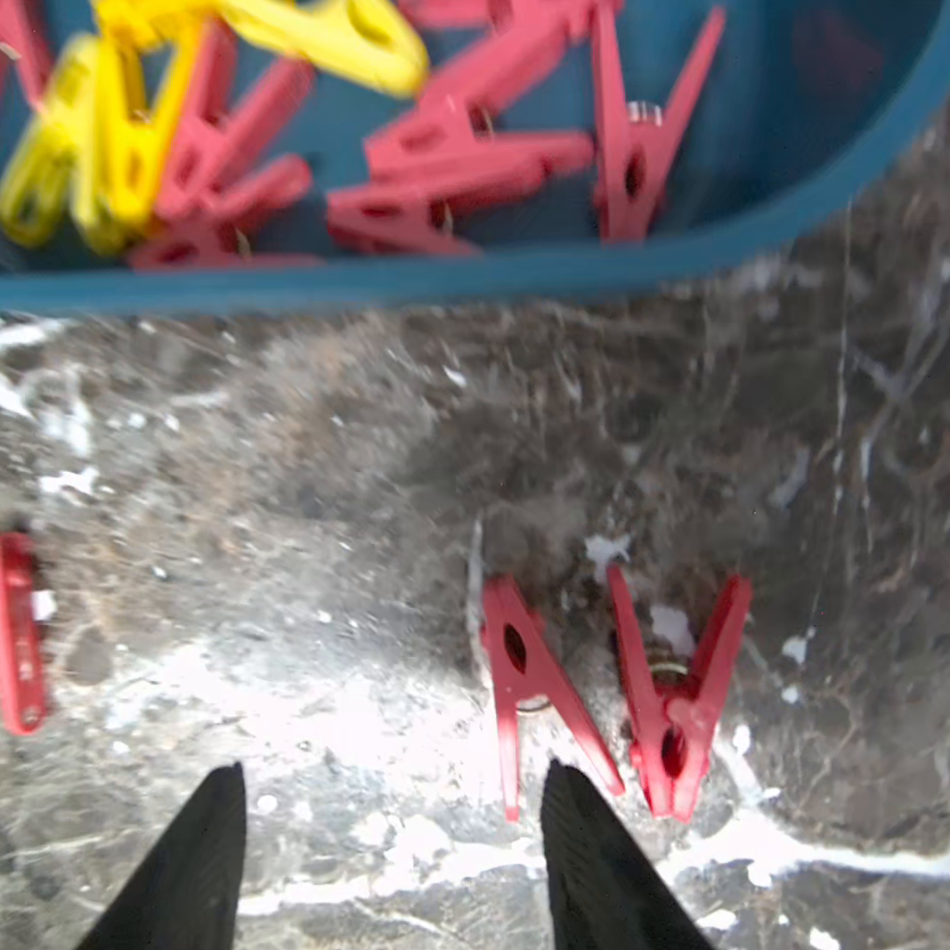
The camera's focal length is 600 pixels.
Input: If the red clothespin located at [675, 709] were dragged vertically to the bottom of the photo, would the bottom-left quarter contain it?
Output: no
Input: Should the gripper head left in the camera's view if it wants to get sideways closer to the red clothespin?
Output: no
